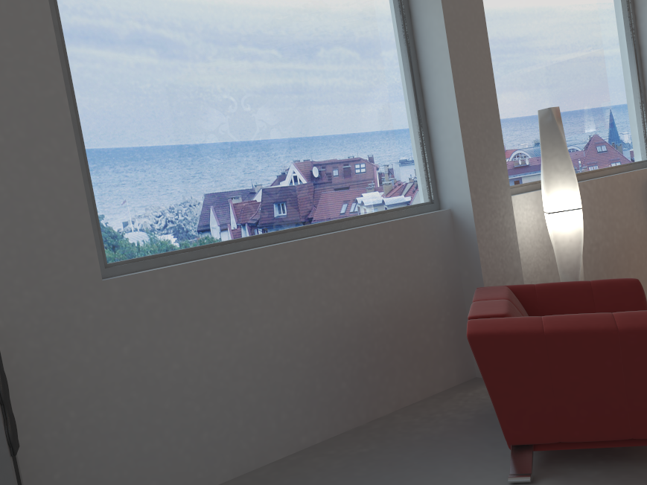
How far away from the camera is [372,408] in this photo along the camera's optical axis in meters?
4.12

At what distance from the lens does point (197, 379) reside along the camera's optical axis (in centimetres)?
349

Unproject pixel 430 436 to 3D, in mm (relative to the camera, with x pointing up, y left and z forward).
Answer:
(-1092, -604, 3710)

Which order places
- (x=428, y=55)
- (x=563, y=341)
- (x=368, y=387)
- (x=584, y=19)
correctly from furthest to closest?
1. (x=584, y=19)
2. (x=428, y=55)
3. (x=368, y=387)
4. (x=563, y=341)

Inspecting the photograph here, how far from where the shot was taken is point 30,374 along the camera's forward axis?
9.98 feet

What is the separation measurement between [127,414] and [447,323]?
221 cm

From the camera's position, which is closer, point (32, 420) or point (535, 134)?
point (32, 420)

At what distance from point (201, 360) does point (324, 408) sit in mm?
854

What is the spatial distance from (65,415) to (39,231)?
874mm

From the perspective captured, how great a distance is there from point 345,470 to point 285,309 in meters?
0.94

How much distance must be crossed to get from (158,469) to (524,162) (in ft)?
11.6

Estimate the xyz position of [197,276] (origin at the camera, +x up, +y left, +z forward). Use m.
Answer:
(-0.18, 0.67, 3.51)

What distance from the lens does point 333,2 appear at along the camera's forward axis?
4.22 m

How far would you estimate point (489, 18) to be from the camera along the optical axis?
503 centimetres

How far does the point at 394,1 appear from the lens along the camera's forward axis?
451 centimetres

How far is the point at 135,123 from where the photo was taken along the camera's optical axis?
3486 millimetres

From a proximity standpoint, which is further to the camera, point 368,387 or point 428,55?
point 428,55

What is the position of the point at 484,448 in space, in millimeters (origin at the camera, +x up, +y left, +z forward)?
(-1072, -838, 3431)

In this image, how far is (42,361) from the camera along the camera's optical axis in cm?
307

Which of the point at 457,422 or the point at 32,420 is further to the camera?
the point at 457,422

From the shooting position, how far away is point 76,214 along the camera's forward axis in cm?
318

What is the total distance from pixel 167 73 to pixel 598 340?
2554mm

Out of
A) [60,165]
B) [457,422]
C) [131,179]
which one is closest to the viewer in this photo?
[60,165]
